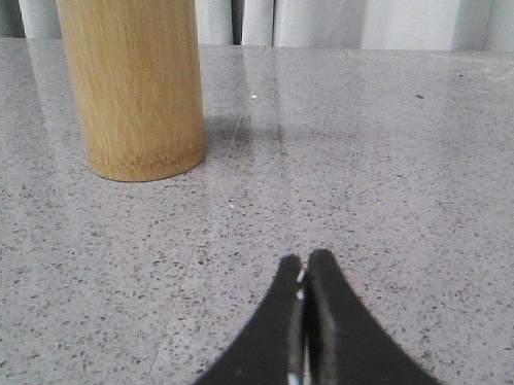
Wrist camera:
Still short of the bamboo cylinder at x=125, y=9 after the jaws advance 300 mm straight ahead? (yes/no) no
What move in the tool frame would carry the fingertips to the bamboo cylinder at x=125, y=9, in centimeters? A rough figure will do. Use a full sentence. The gripper should go 10 cm left, 5 cm up and 19 cm forward.
